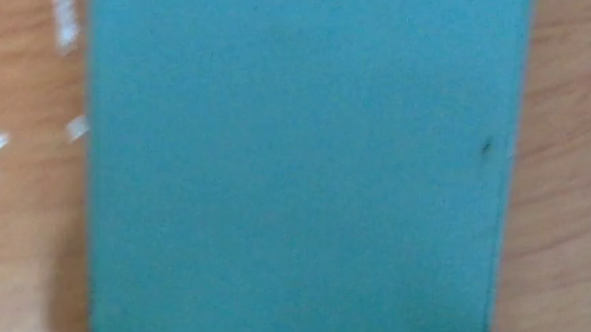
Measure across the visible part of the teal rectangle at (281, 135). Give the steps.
True span ≈ 7.1 cm
Edge pixels: (91, 133), (513, 138)
Span in pixels = √((513 - 91)² + (138 - 133)²) = 422 px
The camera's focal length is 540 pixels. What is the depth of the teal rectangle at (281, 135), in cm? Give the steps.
Distance = focal length × true span / span in pixels = 540 × 7.1 / 422 = 9.1 cm
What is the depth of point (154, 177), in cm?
9.4
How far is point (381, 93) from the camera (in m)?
0.089
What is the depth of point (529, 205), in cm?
9.6
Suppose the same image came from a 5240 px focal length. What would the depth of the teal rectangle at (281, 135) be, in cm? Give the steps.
Distance = focal length × true span / span in pixels = 5240 × 7.1 / 422 = 88.2 cm
